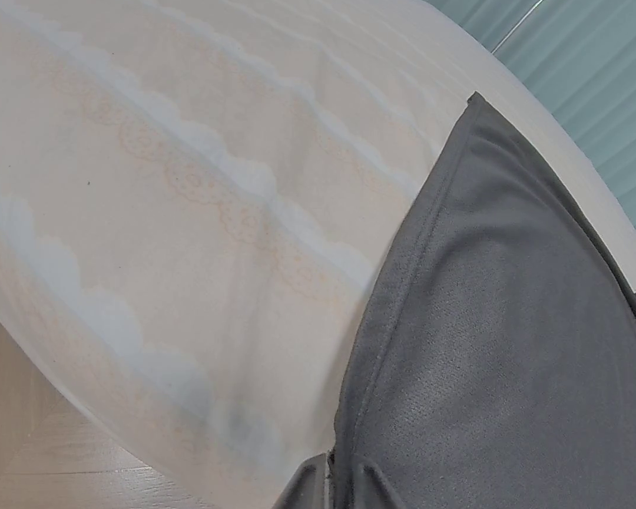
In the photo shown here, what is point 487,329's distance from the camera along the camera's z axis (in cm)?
14.0

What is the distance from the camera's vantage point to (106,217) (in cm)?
9.8

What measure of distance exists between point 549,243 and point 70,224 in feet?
0.98

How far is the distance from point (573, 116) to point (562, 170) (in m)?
1.21

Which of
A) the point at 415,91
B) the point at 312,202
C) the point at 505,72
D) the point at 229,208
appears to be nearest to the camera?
the point at 229,208

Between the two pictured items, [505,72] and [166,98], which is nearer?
[166,98]

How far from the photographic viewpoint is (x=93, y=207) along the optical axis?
0.10m

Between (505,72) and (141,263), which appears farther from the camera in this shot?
(505,72)

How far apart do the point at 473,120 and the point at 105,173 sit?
0.31 m

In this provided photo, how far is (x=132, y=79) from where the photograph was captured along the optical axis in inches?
5.15

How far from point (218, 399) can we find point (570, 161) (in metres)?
0.83

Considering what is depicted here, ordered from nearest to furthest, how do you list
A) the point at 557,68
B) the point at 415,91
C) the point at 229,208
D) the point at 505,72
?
1. the point at 229,208
2. the point at 415,91
3. the point at 505,72
4. the point at 557,68

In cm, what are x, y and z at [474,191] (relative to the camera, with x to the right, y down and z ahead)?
(10.8, -4.7, 19.9)

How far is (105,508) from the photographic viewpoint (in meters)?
0.30

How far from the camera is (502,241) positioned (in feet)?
0.60

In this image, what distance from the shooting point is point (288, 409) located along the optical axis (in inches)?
3.61

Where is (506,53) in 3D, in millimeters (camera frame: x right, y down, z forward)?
(866, -997, 1193)

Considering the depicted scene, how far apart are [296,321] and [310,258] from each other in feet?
0.09

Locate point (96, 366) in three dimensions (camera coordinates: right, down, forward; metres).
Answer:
(-0.075, 0.035, 0.086)

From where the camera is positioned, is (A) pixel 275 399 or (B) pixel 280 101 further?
(B) pixel 280 101

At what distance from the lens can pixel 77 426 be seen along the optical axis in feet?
1.12

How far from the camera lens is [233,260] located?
0.11 meters

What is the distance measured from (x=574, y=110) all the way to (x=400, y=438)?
1.78 m
